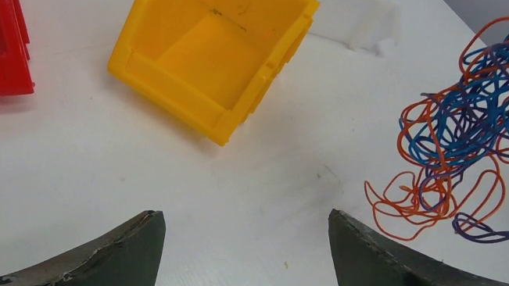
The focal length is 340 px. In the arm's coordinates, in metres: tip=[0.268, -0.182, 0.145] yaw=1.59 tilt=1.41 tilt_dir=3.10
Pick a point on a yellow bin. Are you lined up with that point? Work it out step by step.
Yellow bin: pixel (210, 40)
Where the gripper would land if it went straight down: (185, 282)
Gap right in the picture ≈ 0.003 m
Gap up in the picture ≈ 0.261 m
Picture right, in the arm's axes = (cos(yaw), sin(yaw)) = (cos(1.59), sin(1.59)) = (-0.019, 1.000)
Picture up, in the arm's axes = (-sin(yaw), cos(yaw)) = (-1.000, -0.019)
Move = gap right × picture right + gap up × picture up = 0.003 × (-0.019, 1.000) + 0.261 × (-1.000, -0.019) = (-0.261, -0.002) m
Target = tip + move = (0.268, -0.182) + (-0.261, -0.002) = (0.007, -0.184) m
Length of the move = √((-0.261)² + (-0.002)²) = 0.261 m
Lined up (within 0.02 m)? 0.261 ≥ 0.02, so no
